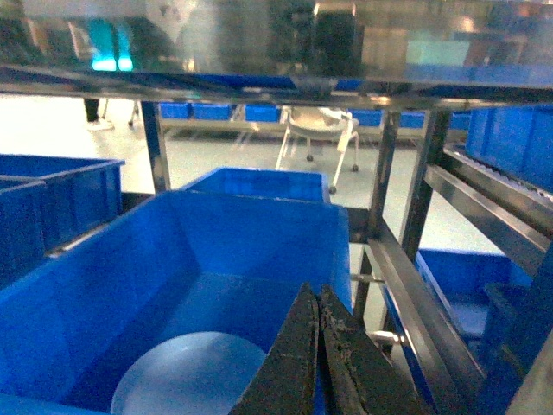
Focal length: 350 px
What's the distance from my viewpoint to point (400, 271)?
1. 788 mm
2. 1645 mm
1. 788 mm
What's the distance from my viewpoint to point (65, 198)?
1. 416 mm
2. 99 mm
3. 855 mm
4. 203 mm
3. 855 mm
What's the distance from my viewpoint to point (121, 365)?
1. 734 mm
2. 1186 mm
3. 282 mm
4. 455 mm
4. 455 mm
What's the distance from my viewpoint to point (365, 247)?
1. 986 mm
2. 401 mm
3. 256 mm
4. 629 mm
1. 986 mm
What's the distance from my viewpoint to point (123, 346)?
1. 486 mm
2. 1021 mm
1. 486 mm
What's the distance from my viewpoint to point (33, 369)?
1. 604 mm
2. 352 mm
2. 352 mm
